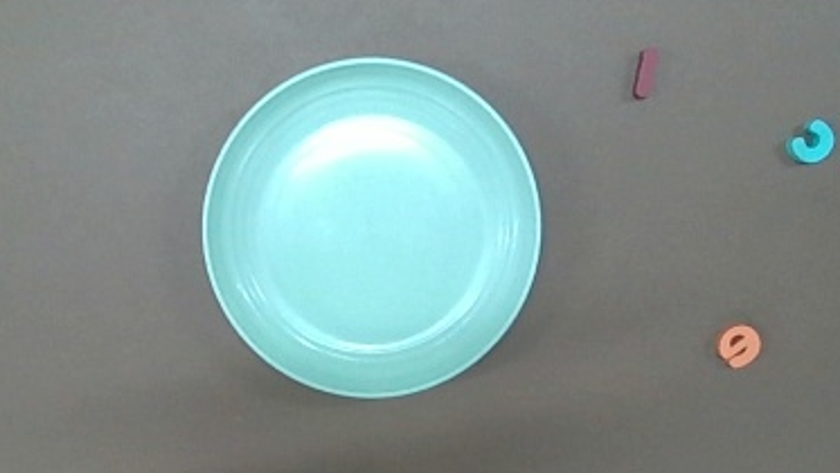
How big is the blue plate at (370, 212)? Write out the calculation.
Physical span ≈ 19.7 cm
Opposite edges: (371, 59), (371, 397)
Span in pixels = 397 - 59 = 338 px
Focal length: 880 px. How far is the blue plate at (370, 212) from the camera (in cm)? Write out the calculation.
Distance = focal length × physical span / span in pixels = 880 × 19.7 / 338 = 51.3 cm
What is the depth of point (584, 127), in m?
0.52
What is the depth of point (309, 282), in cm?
53.1
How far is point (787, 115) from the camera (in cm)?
52.1
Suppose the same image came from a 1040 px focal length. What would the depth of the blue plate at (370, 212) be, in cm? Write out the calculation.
Distance = focal length × physical span / span in pixels = 1040 × 19.7 / 338 = 60.6 cm
